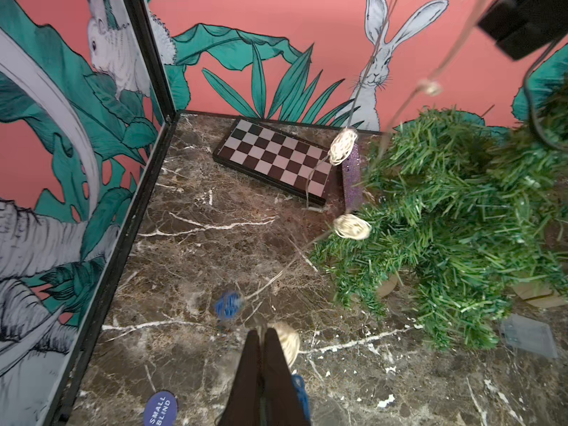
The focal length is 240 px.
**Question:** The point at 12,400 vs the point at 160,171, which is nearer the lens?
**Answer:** point at 12,400

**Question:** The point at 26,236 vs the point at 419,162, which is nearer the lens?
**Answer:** point at 419,162

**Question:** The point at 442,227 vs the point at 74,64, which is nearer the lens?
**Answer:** point at 442,227

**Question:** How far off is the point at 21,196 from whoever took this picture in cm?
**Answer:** 27.0

